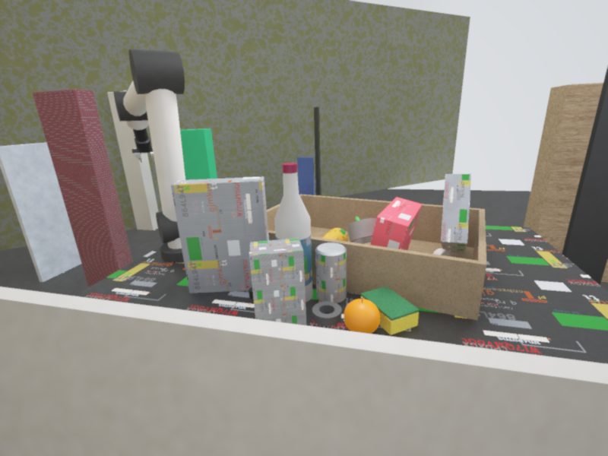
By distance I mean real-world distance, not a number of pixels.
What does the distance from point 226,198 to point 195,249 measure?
0.467ft

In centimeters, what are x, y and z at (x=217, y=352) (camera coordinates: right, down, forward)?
(-7.7, 11.0, 28.5)

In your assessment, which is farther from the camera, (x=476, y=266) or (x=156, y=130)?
(x=156, y=130)

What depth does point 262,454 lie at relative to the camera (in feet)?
1.030

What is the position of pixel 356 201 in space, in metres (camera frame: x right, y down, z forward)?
(0.178, -0.089, 1.082)

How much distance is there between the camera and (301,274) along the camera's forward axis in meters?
0.563

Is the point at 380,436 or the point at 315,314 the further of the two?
the point at 315,314

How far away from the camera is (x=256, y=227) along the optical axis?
2.357 feet

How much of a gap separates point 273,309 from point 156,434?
0.866 ft

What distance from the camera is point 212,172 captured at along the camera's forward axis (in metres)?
2.107

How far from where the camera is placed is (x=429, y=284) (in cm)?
65.0

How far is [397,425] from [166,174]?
792 mm

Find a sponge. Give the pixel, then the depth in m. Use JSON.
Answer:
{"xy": [393, 310], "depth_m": 0.605}

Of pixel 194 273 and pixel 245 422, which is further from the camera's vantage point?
pixel 194 273

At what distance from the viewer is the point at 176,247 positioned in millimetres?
948

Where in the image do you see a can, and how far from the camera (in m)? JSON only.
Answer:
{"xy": [330, 272], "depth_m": 0.670}

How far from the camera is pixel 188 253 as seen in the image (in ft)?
2.410

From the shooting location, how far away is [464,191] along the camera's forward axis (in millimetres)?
709

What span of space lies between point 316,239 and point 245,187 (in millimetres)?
200
